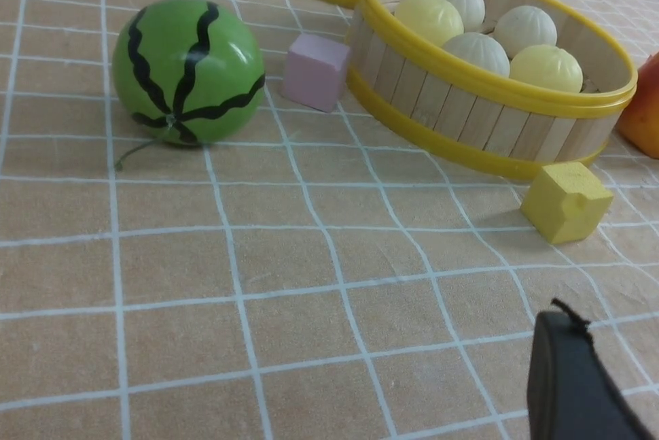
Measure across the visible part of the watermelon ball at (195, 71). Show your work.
Actual size ≈ 7.1 cm
Opposite edges: (112, 71), (264, 71)
Apparent size = 264 − 112 = 152 px
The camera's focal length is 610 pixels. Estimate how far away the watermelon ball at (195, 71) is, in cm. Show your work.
Depth = focal length × actual size ÷ apparent size = 610 × 7.1 ÷ 152 = 28.5 cm
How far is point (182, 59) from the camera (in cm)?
28.5
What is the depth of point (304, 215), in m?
0.320
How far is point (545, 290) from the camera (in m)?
0.332
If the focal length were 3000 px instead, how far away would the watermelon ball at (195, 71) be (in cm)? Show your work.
Depth = focal length × actual size ÷ apparent size = 3000 × 7.1 ÷ 152 = 140.1 cm
